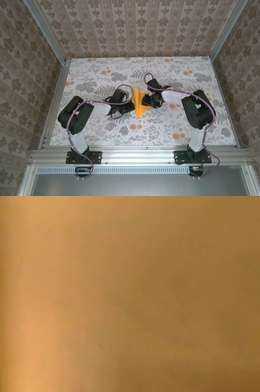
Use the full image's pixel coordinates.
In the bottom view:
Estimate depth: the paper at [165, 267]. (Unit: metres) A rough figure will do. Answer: approximately 0.08 m
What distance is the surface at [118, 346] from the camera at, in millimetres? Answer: approximately 92 mm
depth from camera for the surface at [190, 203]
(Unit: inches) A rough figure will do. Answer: approximately 3 in
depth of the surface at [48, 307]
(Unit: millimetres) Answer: approximately 99 mm
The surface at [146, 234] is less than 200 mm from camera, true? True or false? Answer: true
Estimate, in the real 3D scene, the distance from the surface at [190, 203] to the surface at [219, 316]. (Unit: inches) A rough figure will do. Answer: approximately 1 in
